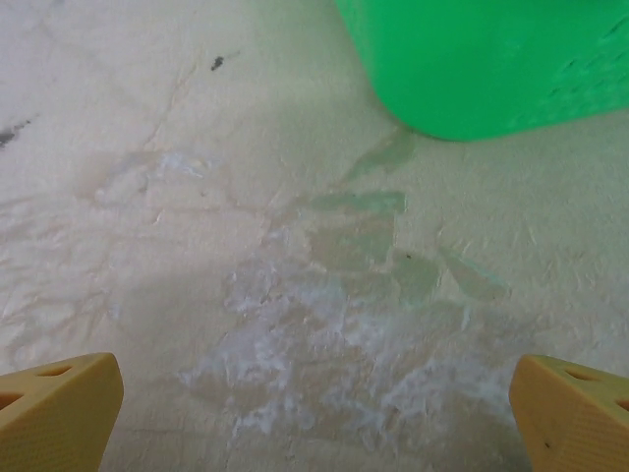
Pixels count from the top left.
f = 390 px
Taking depth into account, pixel (495, 431) and pixel (452, 117) are 4 inches apart.
As far as I can tell, pixel (444, 63) is 4 inches from the camera.
The distance between the lens and pixel (268, 232) is 5 inches.
Between pixel (213, 342) and pixel (85, 182), the one more in the foreground is pixel (213, 342).
Along the camera's viewing axis, pixel (495, 431) is 4 inches out.
